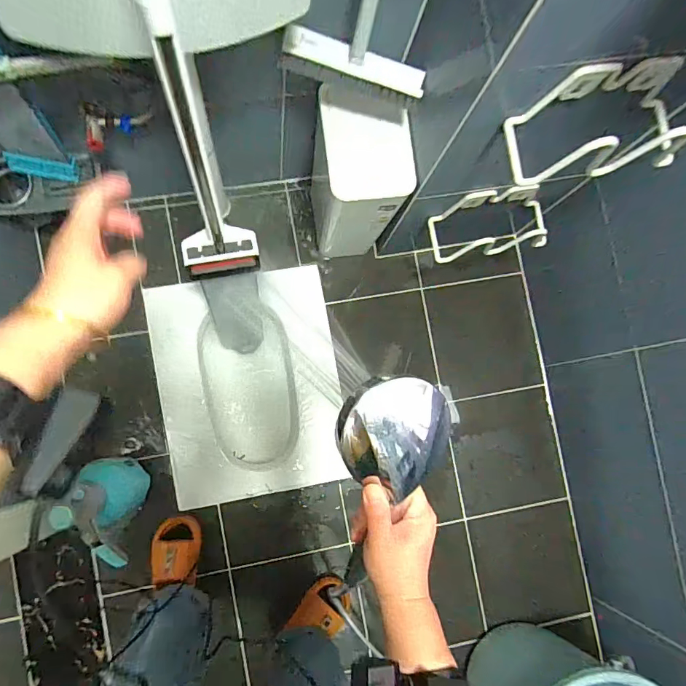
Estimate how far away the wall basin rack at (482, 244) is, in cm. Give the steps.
Opposite edges: (427, 233), (542, 213)
Actual size ≈ 24.1 cm
Size in pixels = sqrt((542 - 427)^2 + (233 - 213)^2) = 117 px
Focal length ≈ 430 px
Depth = focal length * actual size / size in pixels = 430 * 24.1 / 117 = 88.6 cm
